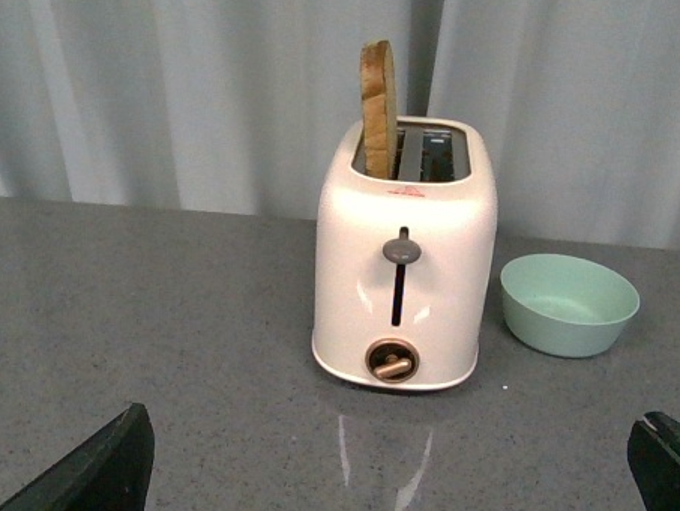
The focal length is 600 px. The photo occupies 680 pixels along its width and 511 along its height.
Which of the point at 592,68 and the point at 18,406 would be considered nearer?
the point at 18,406

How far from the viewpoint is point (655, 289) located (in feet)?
2.091

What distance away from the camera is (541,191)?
0.728 metres

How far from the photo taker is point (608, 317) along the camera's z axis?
55.1 cm

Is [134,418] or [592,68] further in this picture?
[592,68]

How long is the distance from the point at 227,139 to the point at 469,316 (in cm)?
43.3

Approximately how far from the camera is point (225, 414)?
0.447 meters

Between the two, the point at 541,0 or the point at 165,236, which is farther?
the point at 165,236

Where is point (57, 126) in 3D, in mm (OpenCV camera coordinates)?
(-355, -160, 760)

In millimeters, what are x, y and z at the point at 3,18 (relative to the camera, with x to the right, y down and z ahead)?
(-399, -279, 724)

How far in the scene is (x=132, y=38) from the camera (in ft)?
2.359

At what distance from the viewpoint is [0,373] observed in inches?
19.22

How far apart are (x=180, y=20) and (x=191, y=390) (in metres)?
0.424

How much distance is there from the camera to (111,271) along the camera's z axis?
0.652 metres

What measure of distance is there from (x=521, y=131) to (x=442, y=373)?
369mm

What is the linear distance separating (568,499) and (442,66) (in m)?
0.462

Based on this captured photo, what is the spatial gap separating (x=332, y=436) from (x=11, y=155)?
25.45 inches

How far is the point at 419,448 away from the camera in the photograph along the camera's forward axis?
0.418m

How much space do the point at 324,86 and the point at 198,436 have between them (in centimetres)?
43.1

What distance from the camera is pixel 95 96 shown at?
2.433 ft

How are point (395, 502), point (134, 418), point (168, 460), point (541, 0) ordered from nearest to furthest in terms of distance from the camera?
1. point (134, 418)
2. point (395, 502)
3. point (168, 460)
4. point (541, 0)

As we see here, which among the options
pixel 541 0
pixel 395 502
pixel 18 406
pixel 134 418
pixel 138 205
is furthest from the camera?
pixel 138 205

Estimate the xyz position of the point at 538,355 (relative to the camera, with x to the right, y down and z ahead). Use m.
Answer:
(0.173, 0.088, 0.520)
